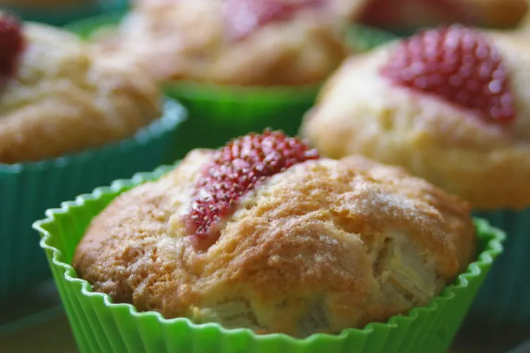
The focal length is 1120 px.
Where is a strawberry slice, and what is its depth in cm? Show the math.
Pixel: (455, 71)
Endpoints: (398, 46), (513, 95)
Size in the image = √((513 − 398)² + (95 − 46)²) = 125 px
Real size ≈ 2.3 cm
Depth = focal length × real size / size in the image = 1120 × 2.3 / 125 = 20.6 cm
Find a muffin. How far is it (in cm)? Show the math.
Pixel: (278, 239)
Endpoints: (78, 245), (472, 239)
Size in the image = √((472 − 78)² + (245 − 239)²) = 394 px
Real size ≈ 5.7 cm
Depth = focal length × real size / size in the image = 1120 × 5.7 / 394 = 16.2 cm
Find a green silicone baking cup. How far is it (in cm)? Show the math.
Pixel: (237, 101)
Endpoints: (67, 27), (390, 39)
Size in the image = √((390 − 67)² + (39 − 27)²) = 323 px
Real size ≈ 7.2 cm
Depth = focal length × real size / size in the image = 1120 × 7.2 / 323 = 25.0 cm
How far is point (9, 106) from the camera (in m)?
0.20
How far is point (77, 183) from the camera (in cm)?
19.8
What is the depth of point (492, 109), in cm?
20.0
